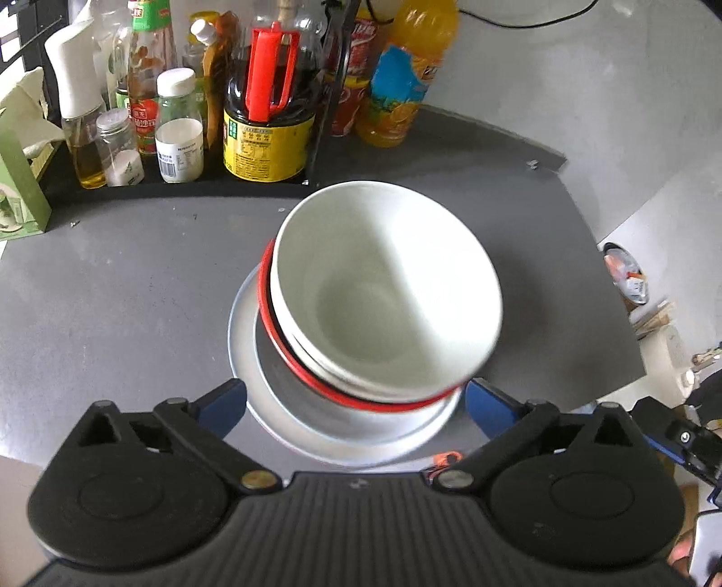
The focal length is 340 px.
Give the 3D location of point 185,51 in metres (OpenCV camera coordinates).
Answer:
(-0.182, -0.264, 0.244)

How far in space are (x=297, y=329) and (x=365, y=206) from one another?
119 millimetres

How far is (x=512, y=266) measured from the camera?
45.0cm

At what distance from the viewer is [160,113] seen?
0.27 meters

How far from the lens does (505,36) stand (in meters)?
0.38

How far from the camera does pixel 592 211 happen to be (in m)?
0.87

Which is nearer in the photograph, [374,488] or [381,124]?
[374,488]

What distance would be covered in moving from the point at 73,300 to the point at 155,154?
20.5 centimetres

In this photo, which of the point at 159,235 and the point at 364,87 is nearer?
the point at 159,235

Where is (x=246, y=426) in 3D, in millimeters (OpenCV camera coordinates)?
(-96, 107, 263)

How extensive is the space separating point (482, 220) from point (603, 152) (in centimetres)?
53.5

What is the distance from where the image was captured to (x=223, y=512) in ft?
0.16

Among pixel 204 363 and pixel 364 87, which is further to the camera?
pixel 364 87

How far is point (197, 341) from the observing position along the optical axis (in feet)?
0.93

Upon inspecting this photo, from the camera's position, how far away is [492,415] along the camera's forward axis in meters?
0.11

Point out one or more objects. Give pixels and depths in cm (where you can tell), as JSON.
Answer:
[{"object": "white bowl", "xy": [384, 289], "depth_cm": 28.6}, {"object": "black rack", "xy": [319, 137], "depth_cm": 31.3}, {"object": "green box", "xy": [17, 190]}, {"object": "red-rimmed bowl", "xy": [285, 349], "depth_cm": 19.6}, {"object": "silver plate", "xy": [315, 420], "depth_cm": 23.9}]

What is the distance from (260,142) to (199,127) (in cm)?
8.5

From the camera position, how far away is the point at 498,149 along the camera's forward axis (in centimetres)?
60.1
